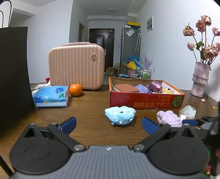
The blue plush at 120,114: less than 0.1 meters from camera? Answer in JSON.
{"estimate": false}
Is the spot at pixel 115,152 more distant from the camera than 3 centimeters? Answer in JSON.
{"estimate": true}
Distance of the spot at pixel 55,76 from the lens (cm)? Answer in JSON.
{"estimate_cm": 49}
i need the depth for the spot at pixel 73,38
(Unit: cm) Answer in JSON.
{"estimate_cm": 255}
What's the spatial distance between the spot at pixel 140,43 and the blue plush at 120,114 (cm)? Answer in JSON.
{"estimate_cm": 298}
